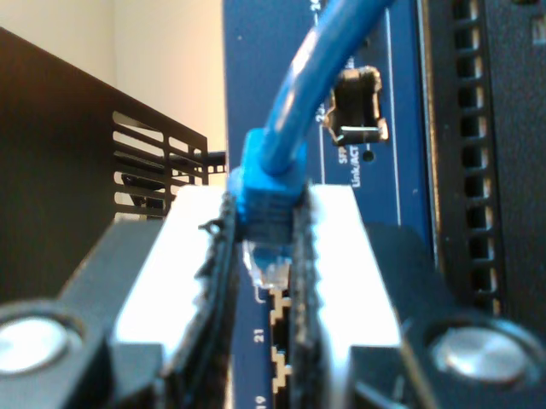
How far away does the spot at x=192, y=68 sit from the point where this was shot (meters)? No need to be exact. 2.24 meters
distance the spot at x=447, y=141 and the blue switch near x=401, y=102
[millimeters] 17 millimeters
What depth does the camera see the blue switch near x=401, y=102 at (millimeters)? 111 millimeters
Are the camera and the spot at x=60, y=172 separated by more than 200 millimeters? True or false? true
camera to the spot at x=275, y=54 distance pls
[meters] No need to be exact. 0.12 meters
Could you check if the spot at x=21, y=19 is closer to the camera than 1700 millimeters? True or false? false
